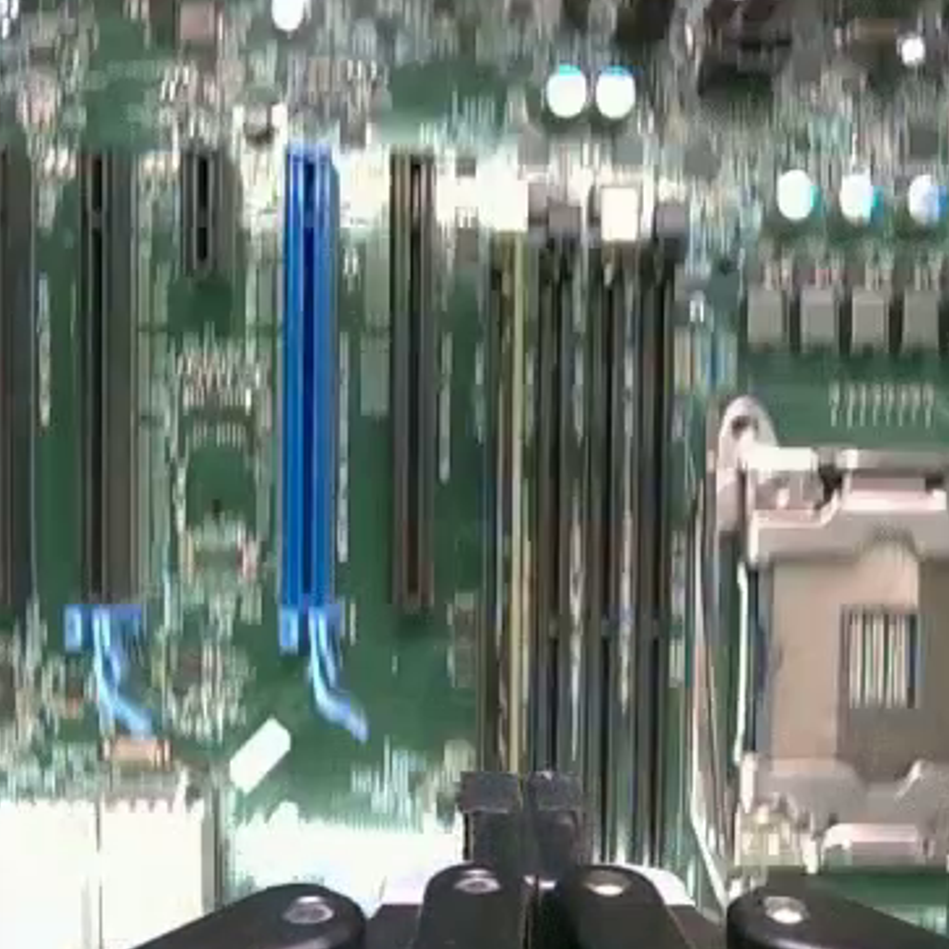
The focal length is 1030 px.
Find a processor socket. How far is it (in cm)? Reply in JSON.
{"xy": [884, 602], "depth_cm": 20.9}
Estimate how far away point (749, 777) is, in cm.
20.9
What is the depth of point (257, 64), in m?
0.207
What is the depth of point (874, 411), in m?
0.211
